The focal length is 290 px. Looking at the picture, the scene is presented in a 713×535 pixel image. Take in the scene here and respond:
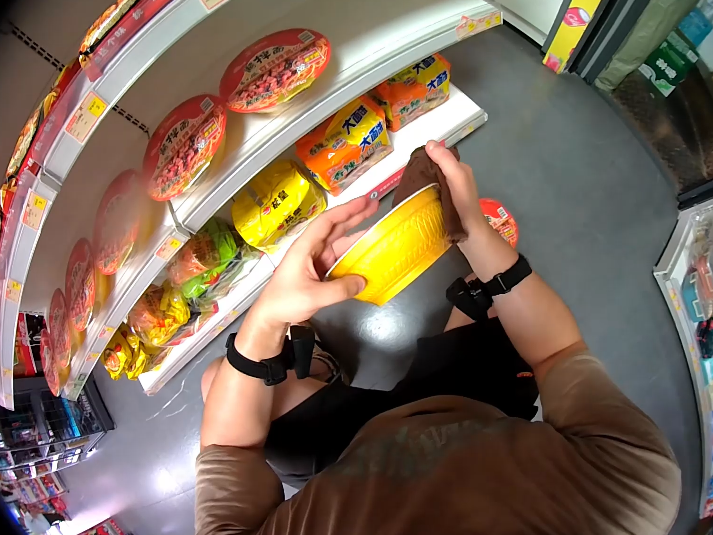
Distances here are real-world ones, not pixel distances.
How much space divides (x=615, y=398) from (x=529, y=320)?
6.19 inches

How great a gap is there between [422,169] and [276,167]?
18.40 inches

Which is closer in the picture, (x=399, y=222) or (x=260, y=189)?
(x=399, y=222)

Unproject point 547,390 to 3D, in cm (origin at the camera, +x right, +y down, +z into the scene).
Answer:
(22.6, 15.1, 27.2)

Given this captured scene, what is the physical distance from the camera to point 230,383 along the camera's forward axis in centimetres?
29.4

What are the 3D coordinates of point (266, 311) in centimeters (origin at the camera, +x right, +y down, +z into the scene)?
(-9.4, 4.5, 28.8)

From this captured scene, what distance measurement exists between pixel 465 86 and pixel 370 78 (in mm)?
869

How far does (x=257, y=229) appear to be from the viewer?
639mm

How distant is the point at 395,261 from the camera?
0.923 feet

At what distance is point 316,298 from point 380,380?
0.664m

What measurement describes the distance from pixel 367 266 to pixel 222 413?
24.9 centimetres

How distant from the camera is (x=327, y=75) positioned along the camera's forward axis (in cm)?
40.6

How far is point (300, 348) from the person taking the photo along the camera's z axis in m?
0.351

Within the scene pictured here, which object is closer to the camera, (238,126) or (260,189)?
(238,126)

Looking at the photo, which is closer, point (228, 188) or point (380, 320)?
point (228, 188)

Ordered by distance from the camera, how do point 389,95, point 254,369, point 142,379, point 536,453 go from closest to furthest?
point 536,453 < point 254,369 < point 389,95 < point 142,379

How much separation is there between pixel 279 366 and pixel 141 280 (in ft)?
1.125

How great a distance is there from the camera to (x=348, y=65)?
400 millimetres

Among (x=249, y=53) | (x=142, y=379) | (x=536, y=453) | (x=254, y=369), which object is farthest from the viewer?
(x=142, y=379)

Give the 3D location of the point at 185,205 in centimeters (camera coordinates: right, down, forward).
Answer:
(-28.6, -9.9, 41.6)

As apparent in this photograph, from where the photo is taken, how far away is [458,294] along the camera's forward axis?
0.360 meters

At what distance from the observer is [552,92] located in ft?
2.802

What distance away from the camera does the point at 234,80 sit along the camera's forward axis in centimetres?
36.5
